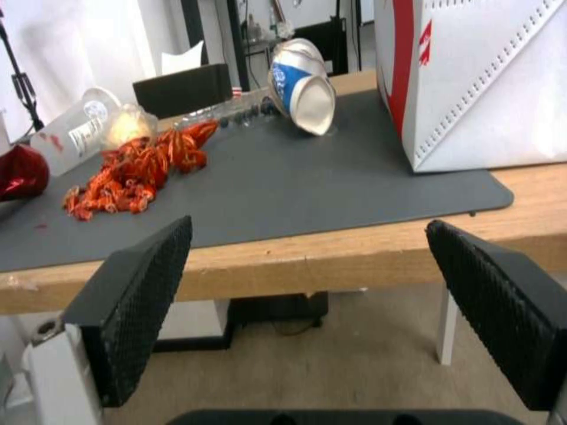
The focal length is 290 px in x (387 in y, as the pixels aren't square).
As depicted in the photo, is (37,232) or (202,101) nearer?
(37,232)

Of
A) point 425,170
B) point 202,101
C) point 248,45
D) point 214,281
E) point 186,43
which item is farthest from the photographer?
point 248,45

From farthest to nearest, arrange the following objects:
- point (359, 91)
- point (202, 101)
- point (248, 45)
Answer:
point (248, 45)
point (202, 101)
point (359, 91)

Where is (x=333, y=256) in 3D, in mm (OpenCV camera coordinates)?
(28, 17, 160)

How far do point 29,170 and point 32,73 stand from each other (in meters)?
0.689

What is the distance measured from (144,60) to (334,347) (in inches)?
38.96

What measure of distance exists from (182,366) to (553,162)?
4.119 feet

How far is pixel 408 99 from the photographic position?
0.780 feet

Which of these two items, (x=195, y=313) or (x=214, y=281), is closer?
(x=214, y=281)

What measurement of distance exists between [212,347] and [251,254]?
1.144 meters

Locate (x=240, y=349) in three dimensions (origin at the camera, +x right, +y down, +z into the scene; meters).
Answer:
(-0.186, 0.419, 1.202)

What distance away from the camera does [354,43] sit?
8.081 feet

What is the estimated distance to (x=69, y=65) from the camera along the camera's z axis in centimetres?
83.8

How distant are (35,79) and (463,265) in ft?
3.844

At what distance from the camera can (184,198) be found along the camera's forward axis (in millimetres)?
281

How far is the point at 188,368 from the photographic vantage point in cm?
117.2

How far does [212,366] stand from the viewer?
3.802ft

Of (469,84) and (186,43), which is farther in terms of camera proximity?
(186,43)

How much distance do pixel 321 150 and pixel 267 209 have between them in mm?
111

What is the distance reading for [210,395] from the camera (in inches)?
41.97

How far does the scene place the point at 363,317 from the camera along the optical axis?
1.220 m

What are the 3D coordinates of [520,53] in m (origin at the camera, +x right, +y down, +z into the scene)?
(0.158, -0.082, 0.189)

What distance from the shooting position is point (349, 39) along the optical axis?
97.18 inches
